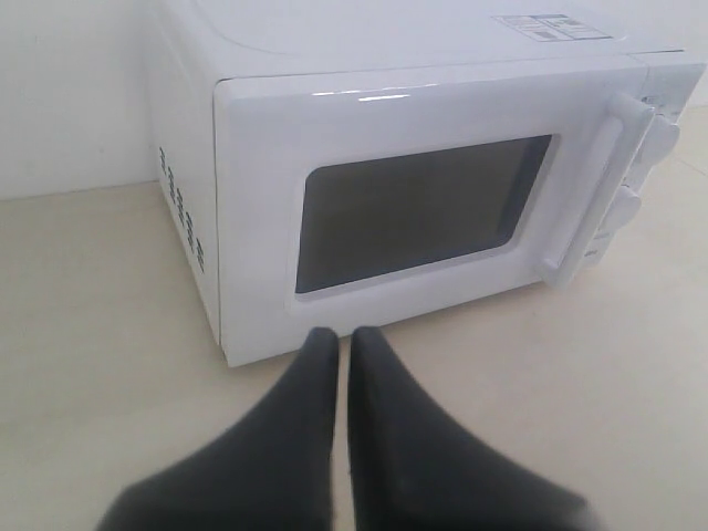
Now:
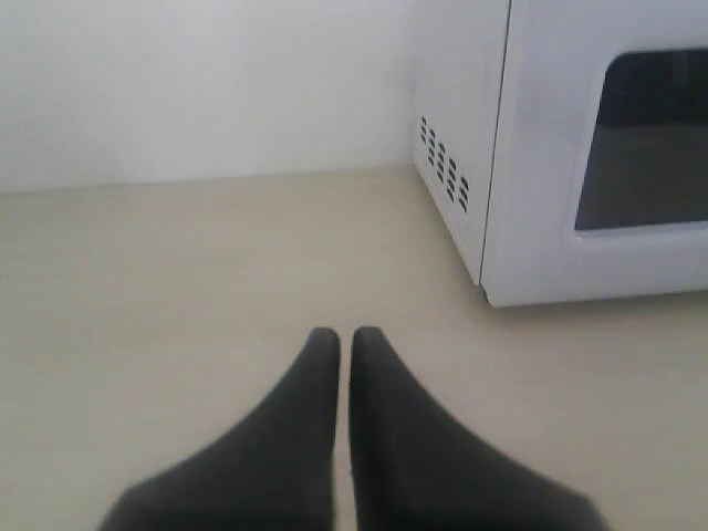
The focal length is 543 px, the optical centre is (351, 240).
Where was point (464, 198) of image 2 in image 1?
[200, 259]
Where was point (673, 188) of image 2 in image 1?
[371, 254]
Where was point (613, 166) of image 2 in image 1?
[321, 246]
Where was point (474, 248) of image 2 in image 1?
[212, 309]
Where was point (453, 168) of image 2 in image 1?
[190, 223]
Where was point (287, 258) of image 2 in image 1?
[12, 327]
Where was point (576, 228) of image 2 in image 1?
[297, 292]
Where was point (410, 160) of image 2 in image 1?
[156, 179]
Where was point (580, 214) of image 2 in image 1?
[298, 281]
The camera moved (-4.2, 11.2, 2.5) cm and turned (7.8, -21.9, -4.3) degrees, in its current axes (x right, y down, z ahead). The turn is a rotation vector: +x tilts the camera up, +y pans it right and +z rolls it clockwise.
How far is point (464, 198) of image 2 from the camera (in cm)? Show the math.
Match in image 1: (200, 259)
Lens distortion: small
Corrected for the turn = (200, 259) rotated by (-7.8, 21.9, 4.3) degrees = (407, 329)
Shift in y = 329 - 198 = 131 px
Pixels from centre = 329 - 240 = 89 px
Depth = (focal length · move down - pixels from centre · move ahead) / shift = (543 · 11.2 - 89 · 2.5) / 131 = (6081.6 - 222.5) / 131 = 5859.1 / 131 = 44.7 cm
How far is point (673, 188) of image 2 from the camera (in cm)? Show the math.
Match in image 1: (371, 254)
Lens distortion: small
Corrected for the turn = (371, 254) rotated by (-7.8, 21.9, 4.3) degrees = (591, 345)
Shift in y = 345 - 188 = 157 px
Pixels from centre = 345 - 240 = 105 px
Depth = (focal length · move down - pixels from centre · move ahead) / shift = (543 · 11.2 - 105 · 2.5) / 157 = (6081.6 - 262.5) / 157 = 5819.1 / 157 = 37.1 cm
